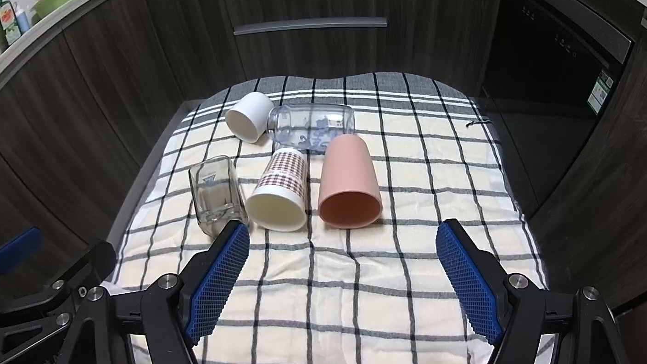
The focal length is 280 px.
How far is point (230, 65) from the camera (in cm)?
110.6
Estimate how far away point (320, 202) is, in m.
0.306
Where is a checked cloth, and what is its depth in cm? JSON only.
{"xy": [339, 328], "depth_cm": 25.2}
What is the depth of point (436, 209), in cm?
34.9
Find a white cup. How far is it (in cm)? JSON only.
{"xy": [247, 117], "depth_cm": 41.0}
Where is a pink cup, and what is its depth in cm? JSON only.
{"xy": [354, 181], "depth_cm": 30.6}
